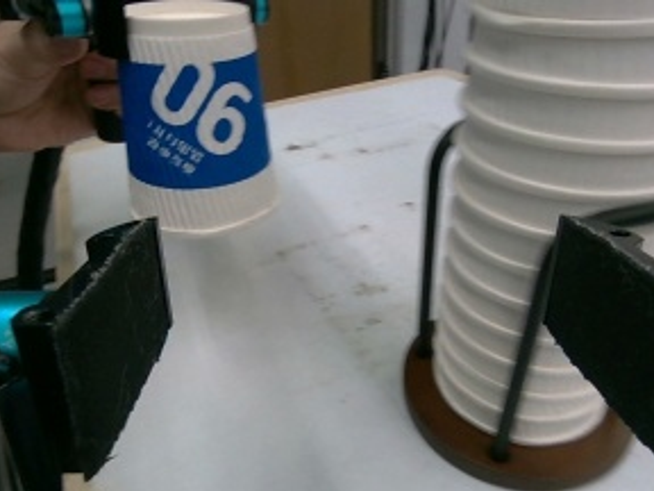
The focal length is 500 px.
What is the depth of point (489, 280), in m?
0.175
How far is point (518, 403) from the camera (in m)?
0.183
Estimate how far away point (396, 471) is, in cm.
21.5
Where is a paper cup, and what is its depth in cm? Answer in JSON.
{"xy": [196, 128], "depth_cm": 21.3}
